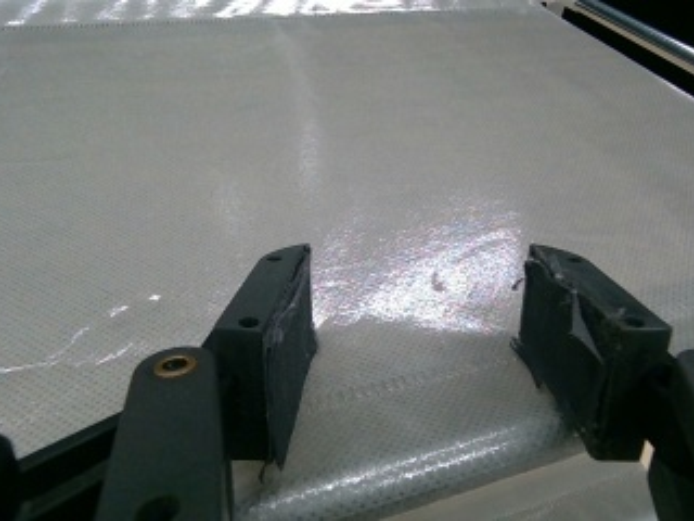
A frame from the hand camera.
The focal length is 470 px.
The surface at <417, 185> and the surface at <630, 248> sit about 9.5 cm from each other.
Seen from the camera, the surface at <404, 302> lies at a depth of 16.6 cm.
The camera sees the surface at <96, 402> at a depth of 11.8 cm.
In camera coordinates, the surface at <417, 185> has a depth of 22.0 cm.
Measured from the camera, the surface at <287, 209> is 20.6 cm away.
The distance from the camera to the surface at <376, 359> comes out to 13.8 cm.
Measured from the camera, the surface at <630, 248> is 18.5 cm away.
